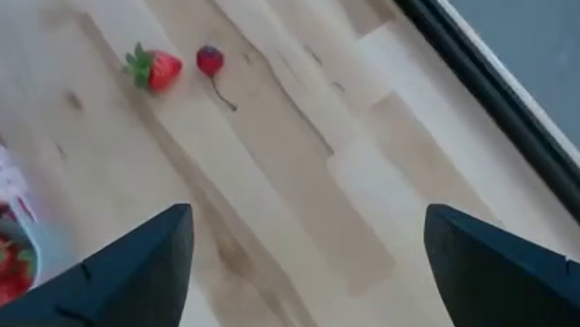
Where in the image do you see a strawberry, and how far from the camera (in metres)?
(159,68), 0.337 metres

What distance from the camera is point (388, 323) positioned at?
336 millimetres

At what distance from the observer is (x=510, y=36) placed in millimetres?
1389

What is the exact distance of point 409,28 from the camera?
0.391m

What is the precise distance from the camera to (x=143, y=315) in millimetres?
72

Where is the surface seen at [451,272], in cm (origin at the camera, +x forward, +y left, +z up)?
(9.9, -3.5, -2.3)

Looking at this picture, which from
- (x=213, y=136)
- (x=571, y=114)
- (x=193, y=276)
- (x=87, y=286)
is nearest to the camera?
(x=87, y=286)

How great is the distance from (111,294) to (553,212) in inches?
15.08

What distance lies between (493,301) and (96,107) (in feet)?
1.109

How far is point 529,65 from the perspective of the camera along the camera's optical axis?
1372mm

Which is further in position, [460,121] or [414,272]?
[460,121]

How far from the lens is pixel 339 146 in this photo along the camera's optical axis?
0.363 m

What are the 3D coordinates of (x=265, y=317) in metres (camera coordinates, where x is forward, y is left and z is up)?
(0.330, 0.018, -0.111)

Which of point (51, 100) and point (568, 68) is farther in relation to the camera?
point (568, 68)

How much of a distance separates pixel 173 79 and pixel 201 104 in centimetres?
3.1

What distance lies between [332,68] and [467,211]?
0.516 feet

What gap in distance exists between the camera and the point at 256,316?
330mm

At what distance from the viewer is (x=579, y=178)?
0.355 meters
